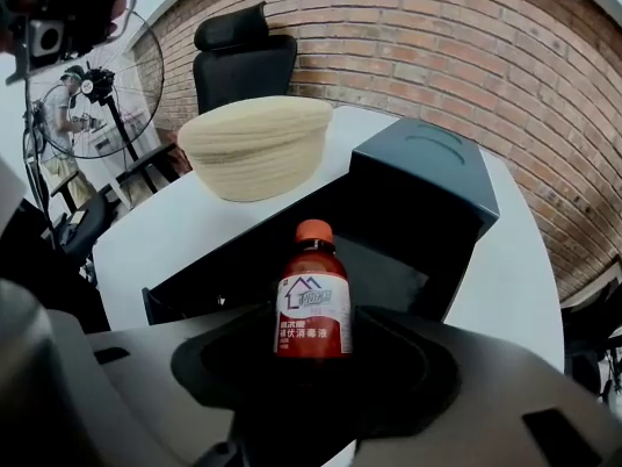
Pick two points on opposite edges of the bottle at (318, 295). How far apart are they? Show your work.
Actual size ≈ 4.2 cm
Edges: (277, 295), (348, 295)
Size in pixels = 348 − 277 = 71 px
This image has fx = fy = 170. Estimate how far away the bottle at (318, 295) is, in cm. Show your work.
Distance from the camera = focal length × actual size ÷ size in pixels = 170 × 4.2 ÷ 71 = 10.1 cm
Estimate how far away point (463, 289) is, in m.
0.142
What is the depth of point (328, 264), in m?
0.105
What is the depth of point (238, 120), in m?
0.147
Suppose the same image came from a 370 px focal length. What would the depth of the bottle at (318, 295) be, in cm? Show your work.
Distance from the camera = focal length × actual size ÷ size in pixels = 370 × 4.2 ÷ 71 = 21.9 cm
